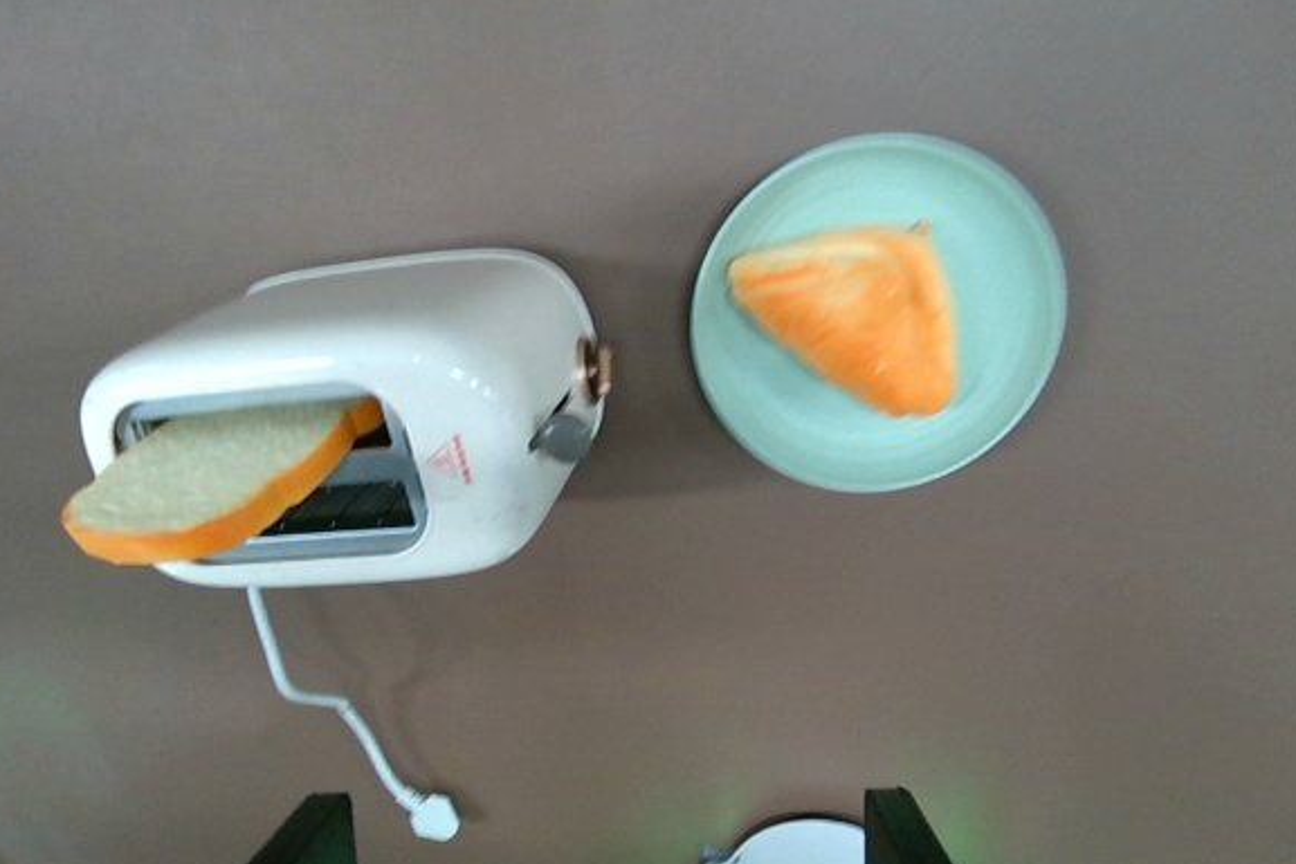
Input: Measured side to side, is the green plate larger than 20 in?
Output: Nope
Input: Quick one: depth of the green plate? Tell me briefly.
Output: Its depth is about 17.9 in.
